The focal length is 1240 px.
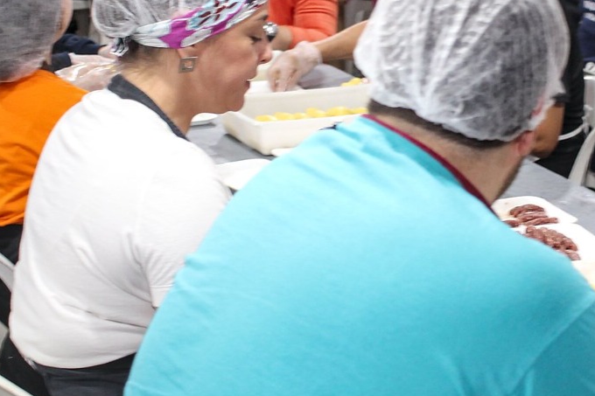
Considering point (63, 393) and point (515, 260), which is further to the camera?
point (63, 393)

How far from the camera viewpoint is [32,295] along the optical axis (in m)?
2.36

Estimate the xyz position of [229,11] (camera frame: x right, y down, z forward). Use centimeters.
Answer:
(-14, -38, 253)

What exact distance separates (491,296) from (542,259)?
9 centimetres

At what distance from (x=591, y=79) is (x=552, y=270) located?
296 cm

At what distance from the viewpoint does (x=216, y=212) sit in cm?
218

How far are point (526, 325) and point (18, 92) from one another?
191cm

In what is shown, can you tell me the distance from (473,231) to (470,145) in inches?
6.9

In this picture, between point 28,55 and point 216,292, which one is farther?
point 28,55

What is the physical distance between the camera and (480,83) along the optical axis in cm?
151

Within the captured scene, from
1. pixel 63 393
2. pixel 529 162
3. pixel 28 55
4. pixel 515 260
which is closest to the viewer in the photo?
pixel 515 260

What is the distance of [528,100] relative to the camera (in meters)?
1.55

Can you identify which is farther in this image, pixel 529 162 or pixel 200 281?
pixel 529 162

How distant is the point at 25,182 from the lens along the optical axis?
9.88 feet

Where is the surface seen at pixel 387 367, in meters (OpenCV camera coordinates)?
(0.10, 0.19, 1.40)

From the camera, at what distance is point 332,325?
4.67 ft

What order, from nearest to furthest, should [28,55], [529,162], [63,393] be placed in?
[63,393] < [28,55] < [529,162]

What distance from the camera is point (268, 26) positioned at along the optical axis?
299 cm

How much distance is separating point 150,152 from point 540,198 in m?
1.30

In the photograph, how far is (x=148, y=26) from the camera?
246cm

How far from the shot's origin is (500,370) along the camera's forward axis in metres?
1.38

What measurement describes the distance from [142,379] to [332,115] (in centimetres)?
228

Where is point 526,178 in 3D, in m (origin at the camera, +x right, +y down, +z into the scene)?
(0.62, -0.05, 3.32)
